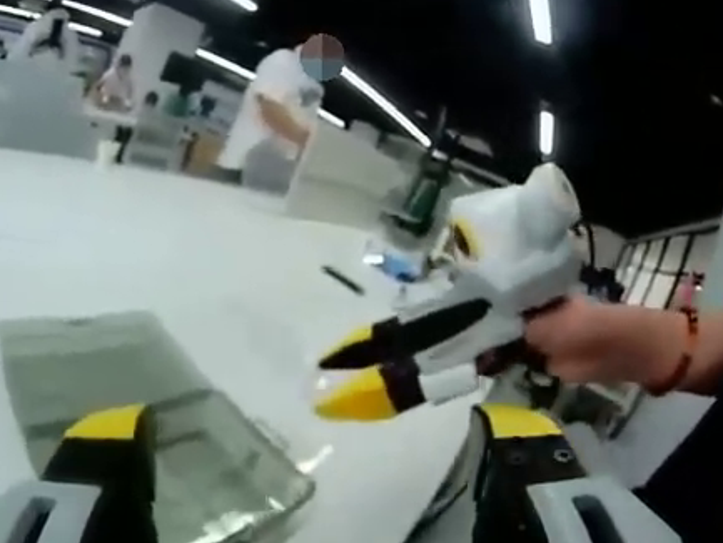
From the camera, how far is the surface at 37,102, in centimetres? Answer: About 68 centimetres.
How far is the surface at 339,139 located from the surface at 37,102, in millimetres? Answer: About 1108 millimetres.
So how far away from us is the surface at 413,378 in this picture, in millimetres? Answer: About 198 millimetres.
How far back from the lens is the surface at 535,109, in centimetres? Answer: About 377 centimetres.
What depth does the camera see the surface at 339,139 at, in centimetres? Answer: About 126 centimetres.
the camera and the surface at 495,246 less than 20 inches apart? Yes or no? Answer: Yes.
